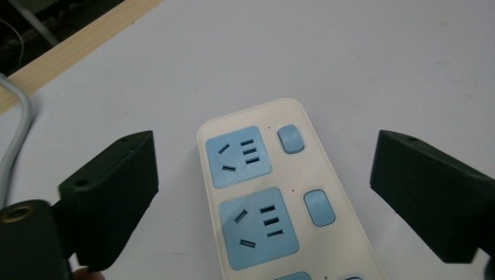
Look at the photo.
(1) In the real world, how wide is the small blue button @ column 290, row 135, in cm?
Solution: 1.2 cm
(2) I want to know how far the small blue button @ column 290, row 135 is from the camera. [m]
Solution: 0.150 m
